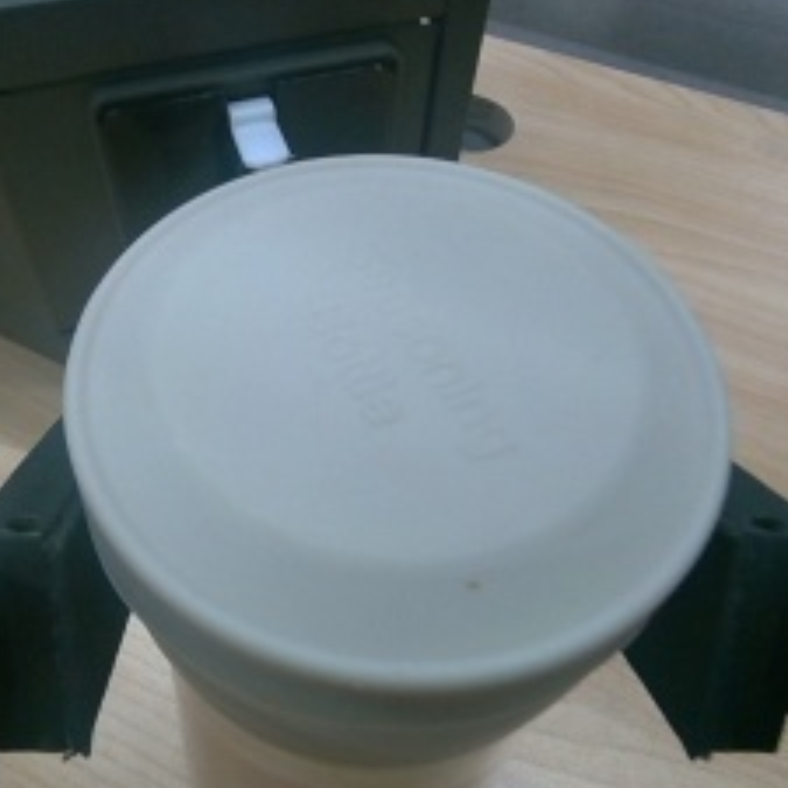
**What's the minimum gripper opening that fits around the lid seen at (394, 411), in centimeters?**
around 6 cm

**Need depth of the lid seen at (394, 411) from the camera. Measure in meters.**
around 0.06 m

